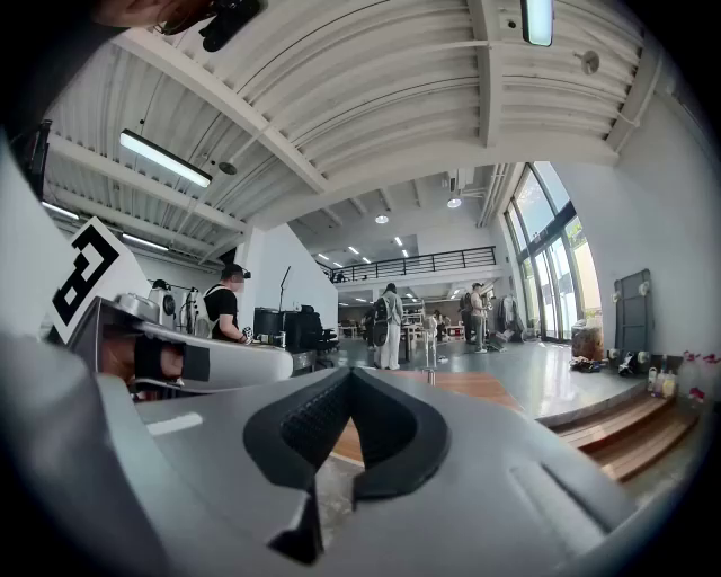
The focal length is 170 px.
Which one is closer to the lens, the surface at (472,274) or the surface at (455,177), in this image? surface at (455,177)
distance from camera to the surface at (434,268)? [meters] 6.41
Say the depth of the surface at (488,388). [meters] 0.75
